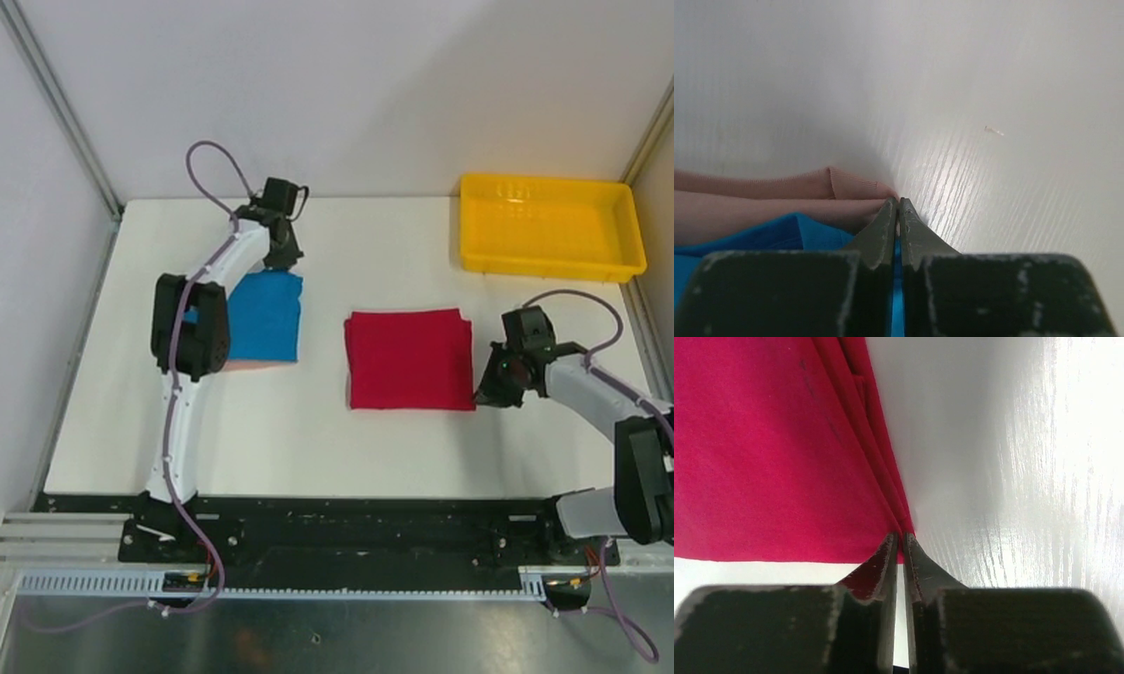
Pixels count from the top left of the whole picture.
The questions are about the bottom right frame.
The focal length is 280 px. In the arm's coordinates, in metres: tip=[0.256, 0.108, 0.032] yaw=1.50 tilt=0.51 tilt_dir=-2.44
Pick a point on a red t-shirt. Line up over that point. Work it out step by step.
Red t-shirt: pixel (772, 449)
Going straight down, the gripper lands at: (920, 505)
Gap right in the picture ≈ -0.081 m
Gap up in the picture ≈ 0.037 m
Picture right, in the arm's axes = (cos(yaw), sin(yaw)) = (cos(1.50), sin(1.50)) = (0.071, 0.997)
Picture up, in the arm's axes = (-sin(yaw), cos(yaw)) = (-0.997, 0.071)
Move = gap right × picture right + gap up × picture up = -0.081 × (0.071, 0.997) + 0.037 × (-0.997, 0.071) = (-0.043, -0.078) m
Goal = tip + move = (0.256, 0.108) + (-0.043, -0.078) = (0.213, 0.030) m
Distance to move = √((-0.043)² + (-0.078)²) = 0.089 m
Lined up to begin with (within 0.02 m)? 0.089 ≥ 0.02, so no
